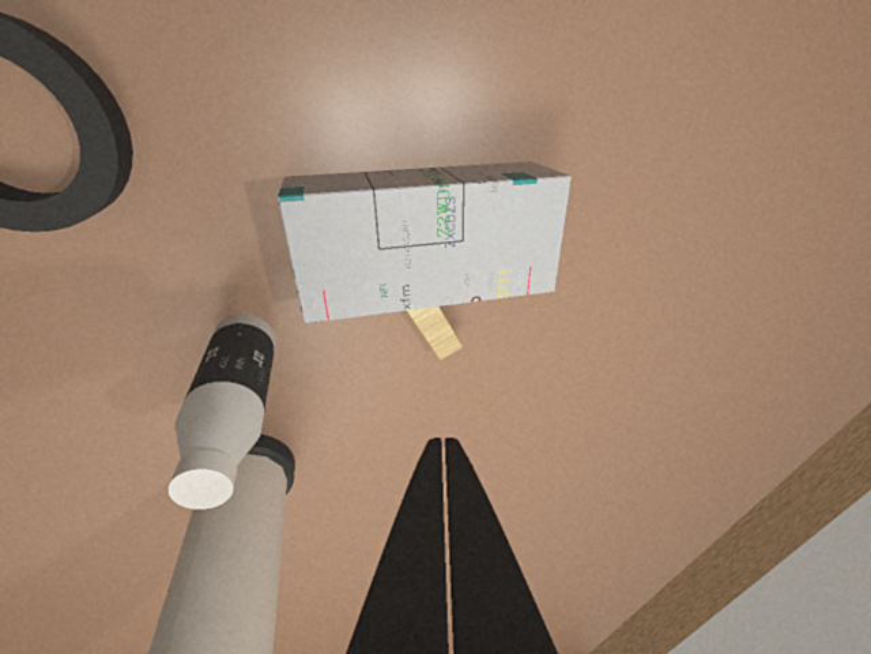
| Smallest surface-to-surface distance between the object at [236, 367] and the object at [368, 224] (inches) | 1.8 inches |
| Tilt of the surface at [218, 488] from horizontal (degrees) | 0° |
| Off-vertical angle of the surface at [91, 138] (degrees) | 90° |
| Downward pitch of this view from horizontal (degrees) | 57° |
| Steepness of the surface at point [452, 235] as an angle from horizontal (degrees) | 0° |
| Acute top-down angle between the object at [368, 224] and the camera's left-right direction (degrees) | 1° |
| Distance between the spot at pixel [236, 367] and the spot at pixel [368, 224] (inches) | 5.0 inches |
